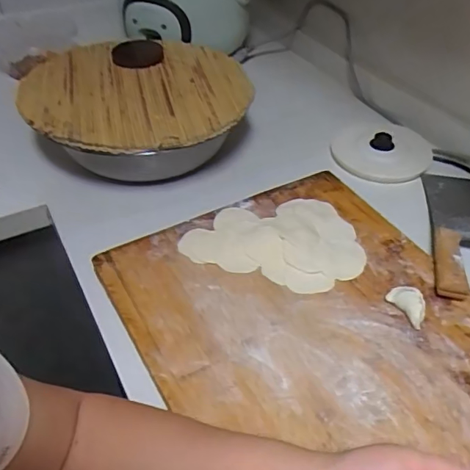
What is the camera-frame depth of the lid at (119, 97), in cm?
72.9
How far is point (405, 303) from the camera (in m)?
0.515
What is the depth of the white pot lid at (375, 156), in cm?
78.0
